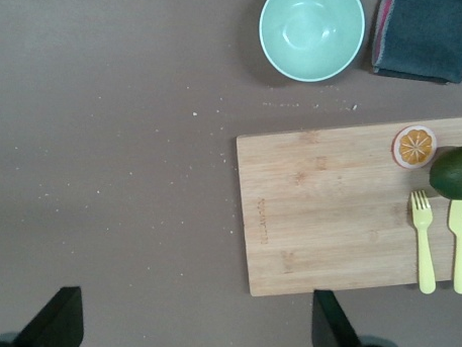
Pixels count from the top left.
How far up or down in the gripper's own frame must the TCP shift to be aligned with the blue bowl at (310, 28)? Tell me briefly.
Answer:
It's 179 mm up.
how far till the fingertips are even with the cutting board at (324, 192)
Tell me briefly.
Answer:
I'd say 363 mm.
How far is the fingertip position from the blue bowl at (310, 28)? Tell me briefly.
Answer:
Close to 402 mm.
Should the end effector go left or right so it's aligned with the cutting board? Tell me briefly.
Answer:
From what I can see, right.
